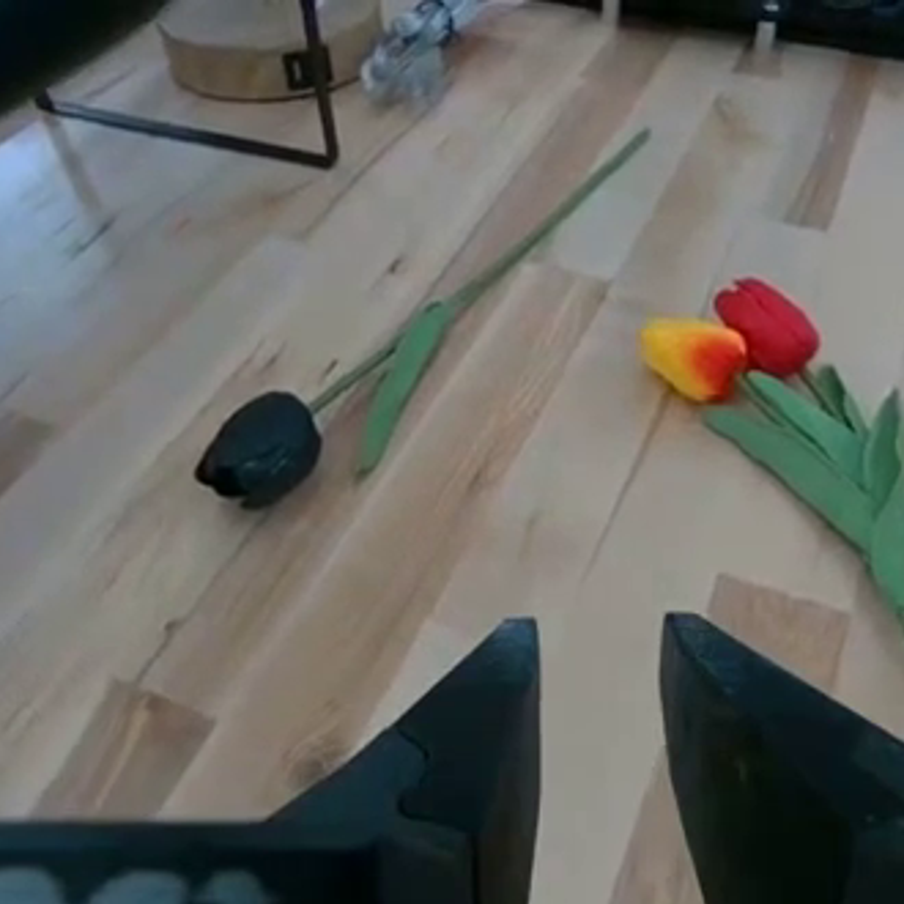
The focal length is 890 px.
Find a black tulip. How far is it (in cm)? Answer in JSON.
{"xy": [261, 456], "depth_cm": 31.2}
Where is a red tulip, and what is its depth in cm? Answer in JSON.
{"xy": [754, 310], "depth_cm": 35.9}
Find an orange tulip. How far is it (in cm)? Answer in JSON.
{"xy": [694, 352], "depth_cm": 35.3}
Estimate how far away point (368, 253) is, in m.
0.433
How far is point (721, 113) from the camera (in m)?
0.525
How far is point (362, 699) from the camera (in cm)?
28.2
